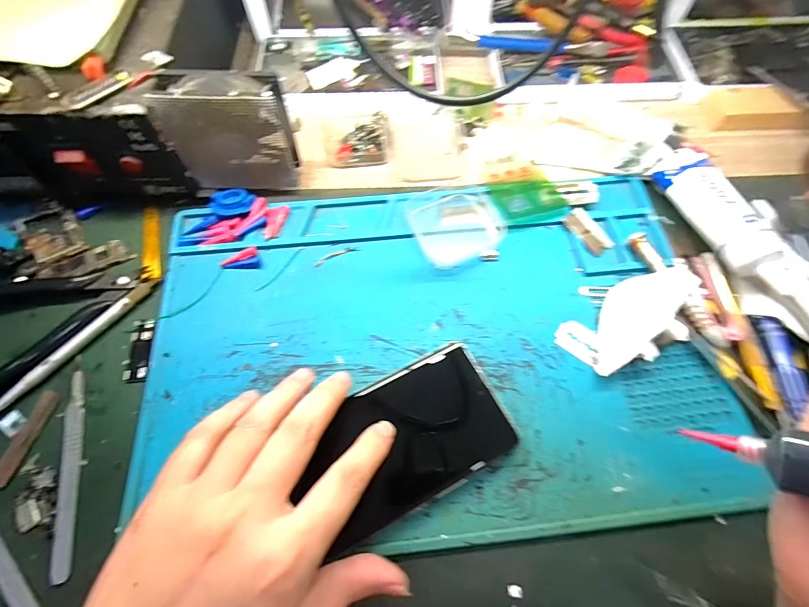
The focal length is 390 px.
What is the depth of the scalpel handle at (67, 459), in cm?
23.2
